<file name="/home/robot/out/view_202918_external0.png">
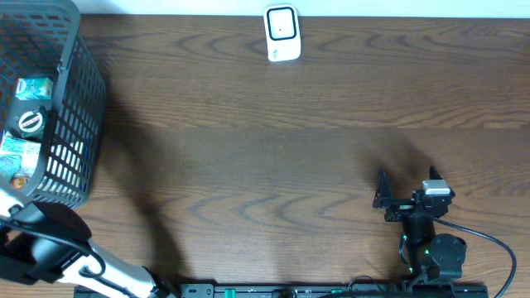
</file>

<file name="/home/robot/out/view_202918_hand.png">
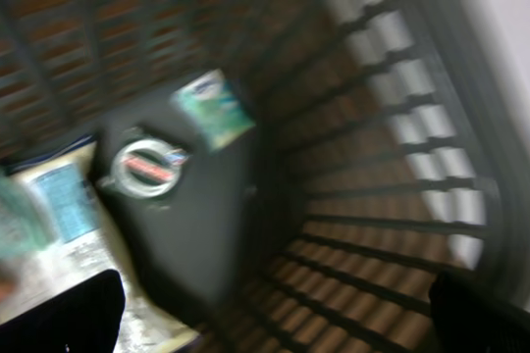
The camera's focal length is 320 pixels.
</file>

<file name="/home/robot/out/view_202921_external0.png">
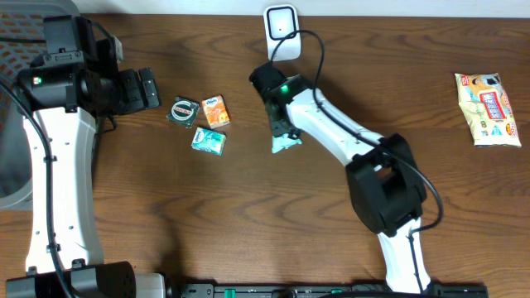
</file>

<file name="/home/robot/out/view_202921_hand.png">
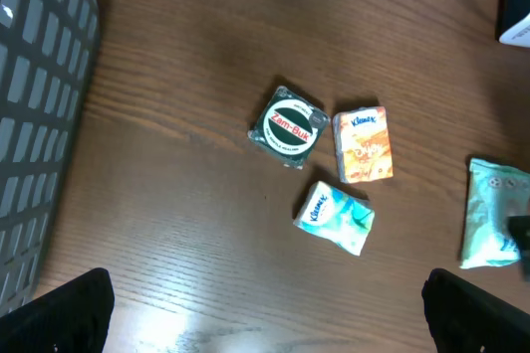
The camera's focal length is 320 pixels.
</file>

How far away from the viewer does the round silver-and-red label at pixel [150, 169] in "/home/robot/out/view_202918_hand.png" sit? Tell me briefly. 0.342 metres from the camera.
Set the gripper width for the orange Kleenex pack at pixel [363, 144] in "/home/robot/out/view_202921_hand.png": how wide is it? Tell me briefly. Something like 0.056 metres.
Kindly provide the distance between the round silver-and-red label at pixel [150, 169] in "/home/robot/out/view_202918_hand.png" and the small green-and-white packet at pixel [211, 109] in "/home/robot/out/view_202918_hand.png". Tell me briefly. I get 0.097 metres.
